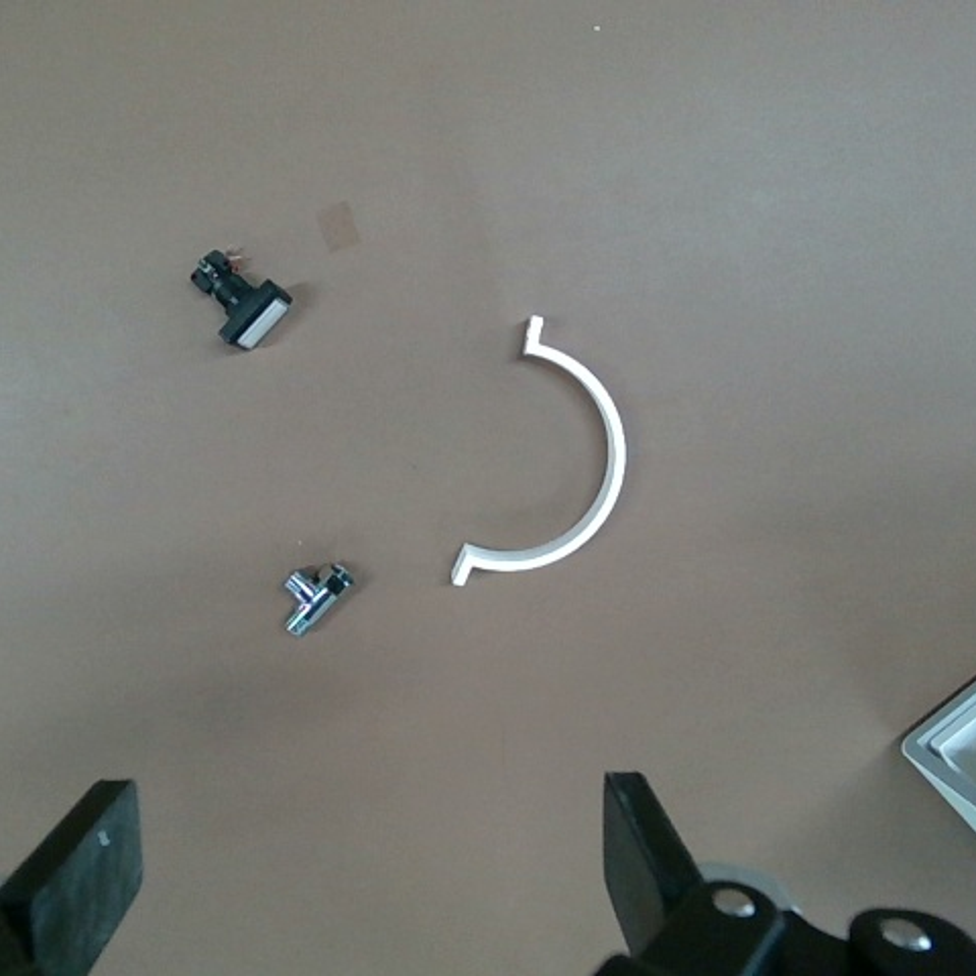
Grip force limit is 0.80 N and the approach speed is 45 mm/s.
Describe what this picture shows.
A gripper's dark fingers are over a brownish surface with a few small parts scattered on it and a pale tray-like item at the right edge.
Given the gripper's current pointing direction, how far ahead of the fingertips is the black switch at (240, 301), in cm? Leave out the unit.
37.9
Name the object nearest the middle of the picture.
A white curved bracket
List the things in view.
A black push-button switch, a white curved bracket, a chrome T-shaped fitting, part of a grey tray-like item, and dark gripper fingers.
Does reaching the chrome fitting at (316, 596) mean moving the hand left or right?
left
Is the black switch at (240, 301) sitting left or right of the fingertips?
left
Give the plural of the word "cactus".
Cacti or cactuses
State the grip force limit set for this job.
0.80 N
